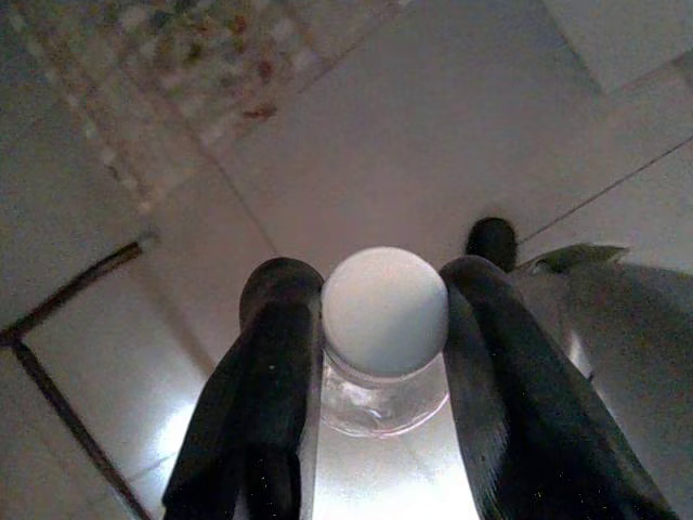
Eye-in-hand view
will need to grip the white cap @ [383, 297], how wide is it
2.5 cm.
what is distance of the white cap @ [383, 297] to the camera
8.8 cm.
